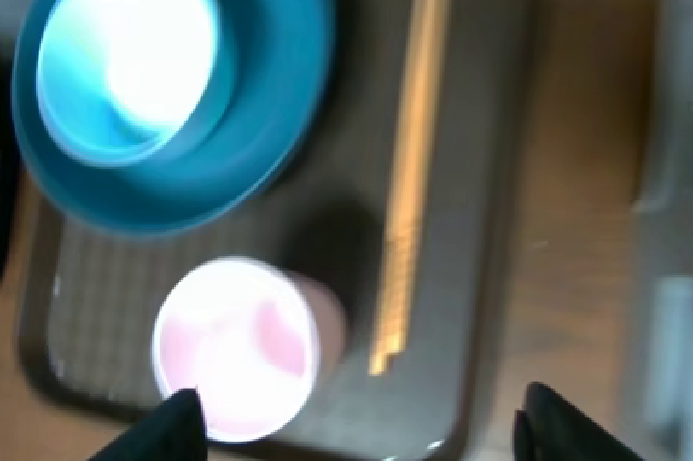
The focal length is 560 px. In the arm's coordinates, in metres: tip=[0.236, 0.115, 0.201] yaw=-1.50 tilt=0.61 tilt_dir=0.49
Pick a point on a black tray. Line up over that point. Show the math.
Black tray: pixel (378, 432)
Going straight down, the gripper lands at: (462, 343)
Error right in the image ~ -0.046 m
Error up in the image ~ -0.049 m
Image right, in the arm's axes = (cos(yaw), sin(yaw)) = (cos(-1.50), sin(-1.50)) = (0.071, -0.997)
Image up, in the arm's axes = (-sin(yaw), cos(yaw)) = (0.997, 0.071)
Move = error right * image right + error up * image up = -0.046 * (0.071, -0.997) + (-0.049) * (0.997, 0.071) = (-0.052, 0.042) m
Target = tip + move = (0.236, 0.115) + (-0.052, 0.042) = (0.184, 0.157) m
Distance to move = sqrt((-0.052)**2 + 0.042**2) = 0.067 m
Lined up to begin with (within 0.02 m)? 0.067 >= 0.02, so no
